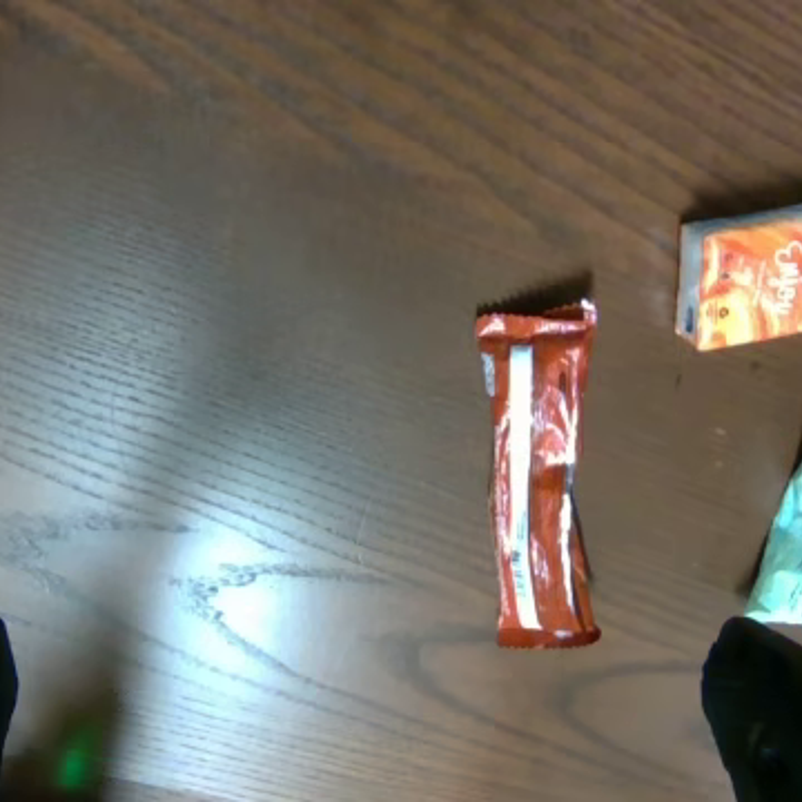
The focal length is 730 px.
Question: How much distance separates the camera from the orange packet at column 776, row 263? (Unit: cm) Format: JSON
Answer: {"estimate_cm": 29.6}

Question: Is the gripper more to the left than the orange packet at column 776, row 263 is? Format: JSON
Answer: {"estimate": true}

